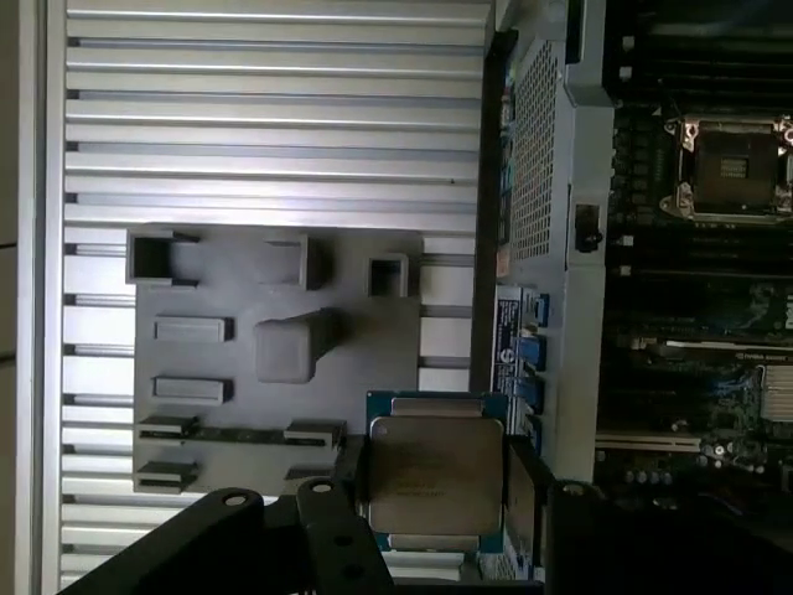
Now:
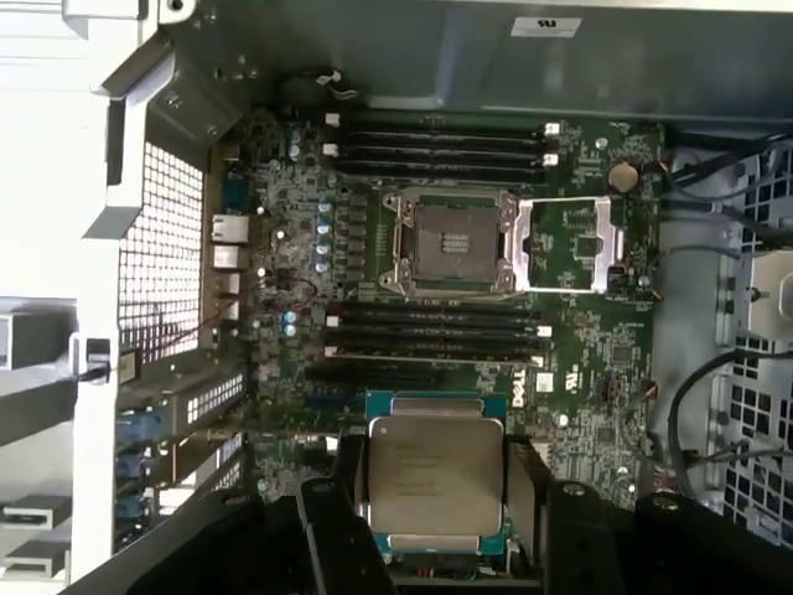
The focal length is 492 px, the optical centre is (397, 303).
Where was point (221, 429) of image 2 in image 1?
hidden
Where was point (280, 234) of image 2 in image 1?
hidden
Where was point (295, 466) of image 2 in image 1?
hidden
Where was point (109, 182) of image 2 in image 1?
[567, 61]
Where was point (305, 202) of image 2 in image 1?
hidden
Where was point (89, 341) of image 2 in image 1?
[579, 207]
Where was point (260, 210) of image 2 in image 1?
hidden
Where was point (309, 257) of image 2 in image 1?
hidden
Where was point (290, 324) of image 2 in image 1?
hidden
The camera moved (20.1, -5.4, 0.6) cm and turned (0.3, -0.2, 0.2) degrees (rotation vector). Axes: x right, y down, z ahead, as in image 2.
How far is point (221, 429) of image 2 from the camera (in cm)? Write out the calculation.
In image 1: hidden, so can't triangulate
Estimated depth ~ 28.8 cm
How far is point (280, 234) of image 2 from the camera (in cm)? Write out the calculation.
In image 1: hidden, so can't triangulate
Estimated depth ~ 33.3 cm
